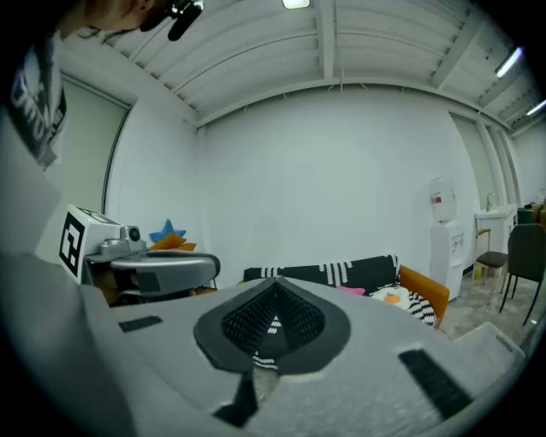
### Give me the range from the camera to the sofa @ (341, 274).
Looks like 108.1 centimeters.

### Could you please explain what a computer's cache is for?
A cache keeps frequently used data close at hand so that the computer can get to it more quickly.

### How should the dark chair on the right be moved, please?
Please hold it firmly by its backrest and seat, then lift it rather than dragging it across the floor.

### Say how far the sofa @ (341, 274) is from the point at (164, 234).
Roughly 178.0 centimeters in a straight line.

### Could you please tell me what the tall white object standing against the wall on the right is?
It looks like a water dispenser.

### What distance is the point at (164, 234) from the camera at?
108.6 centimeters, roughly.

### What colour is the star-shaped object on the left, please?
It is blue.

